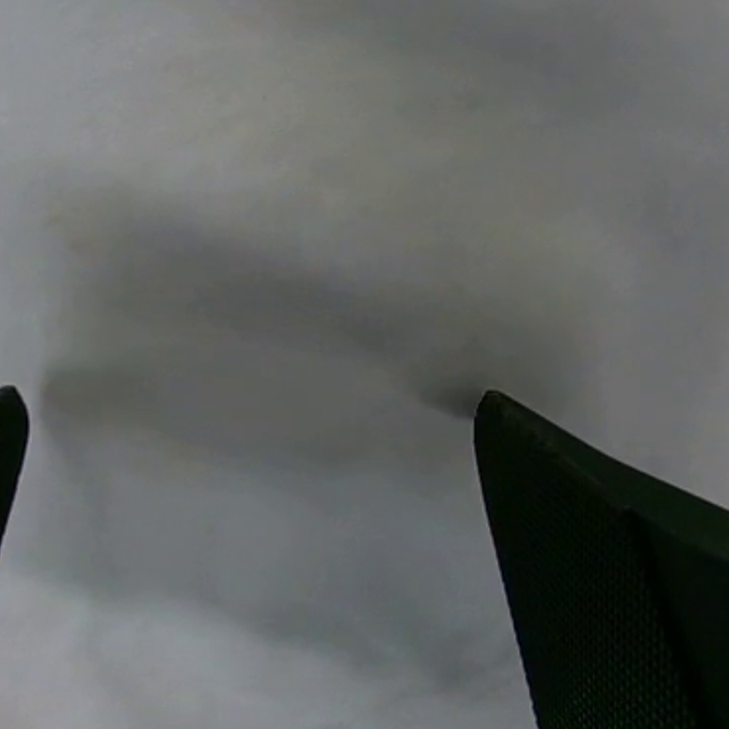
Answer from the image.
Question: How far from the tips of my gripper is the white garment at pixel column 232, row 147? No need to be exact. Tell me briefly.
Answer: Around 5 centimeters, I'd say.

